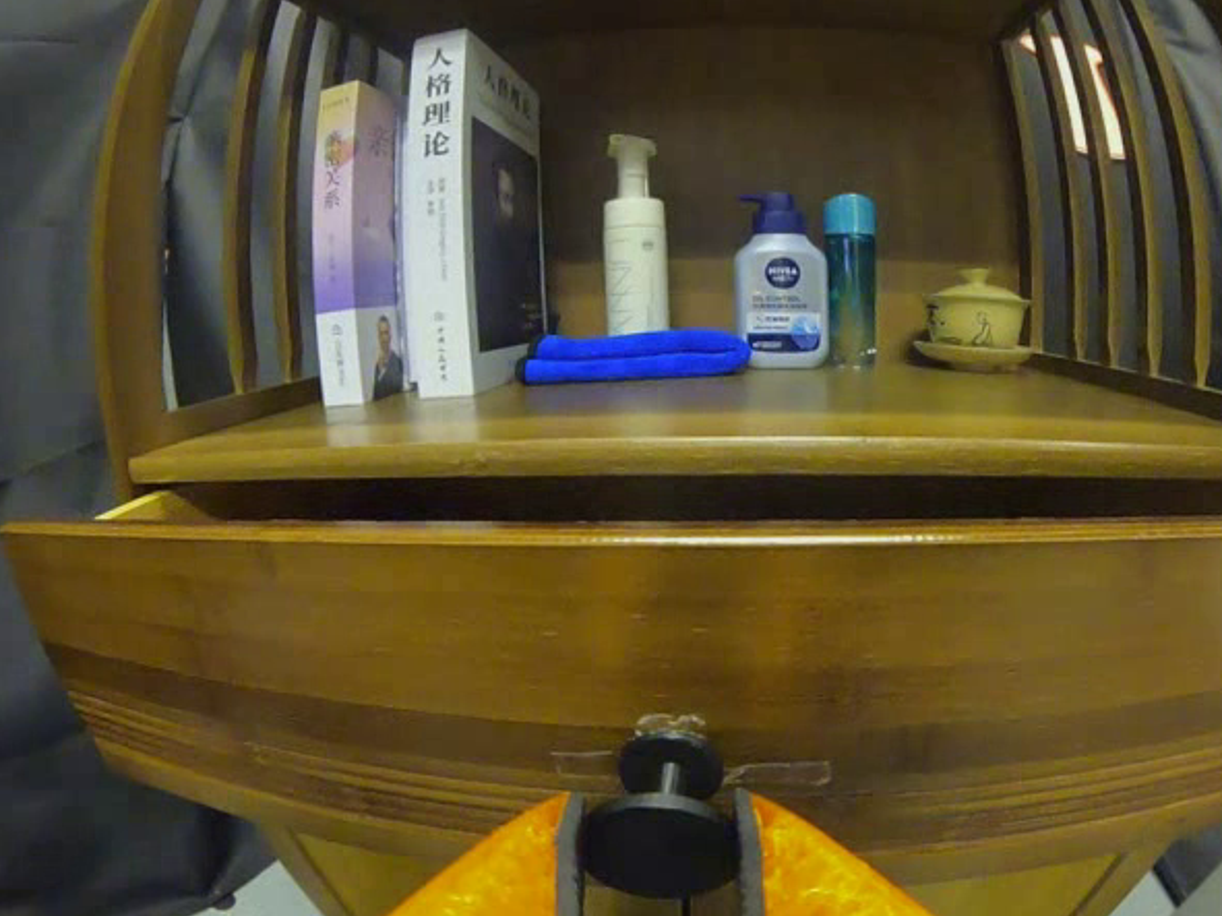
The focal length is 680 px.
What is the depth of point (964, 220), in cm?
47.8
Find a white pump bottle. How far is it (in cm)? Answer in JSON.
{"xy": [633, 242], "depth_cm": 41.2}
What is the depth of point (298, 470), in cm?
23.6
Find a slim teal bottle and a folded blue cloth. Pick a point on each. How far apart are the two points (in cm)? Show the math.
Slim teal bottle: at (850, 278), depth ≈ 42.0 cm
Folded blue cloth: at (639, 356), depth ≈ 38.7 cm
Difference across the image ≈ 16.1 cm
Depth difference = 42.0 - 38.7 = 3.3 cm
Straight-line distance = √(difference across the image² + depth difference²) = √(16.1² + 3.3²) = 16.4 cm
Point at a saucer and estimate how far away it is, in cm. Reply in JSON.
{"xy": [972, 356], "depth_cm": 42.0}
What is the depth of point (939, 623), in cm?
15.2
